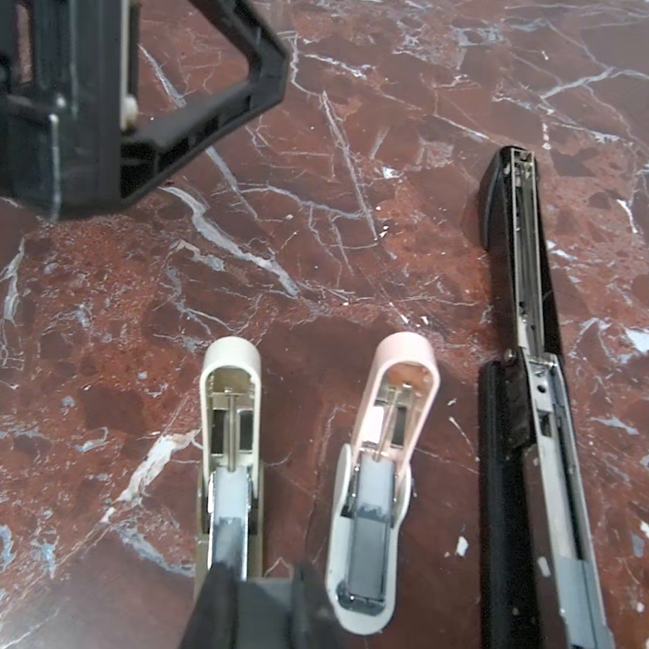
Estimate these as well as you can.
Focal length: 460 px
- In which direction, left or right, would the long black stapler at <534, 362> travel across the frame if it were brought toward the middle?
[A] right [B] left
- B
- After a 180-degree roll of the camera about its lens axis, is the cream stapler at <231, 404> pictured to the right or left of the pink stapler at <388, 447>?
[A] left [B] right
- B
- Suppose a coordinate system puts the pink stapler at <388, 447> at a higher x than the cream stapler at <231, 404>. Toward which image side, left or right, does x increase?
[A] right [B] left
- A
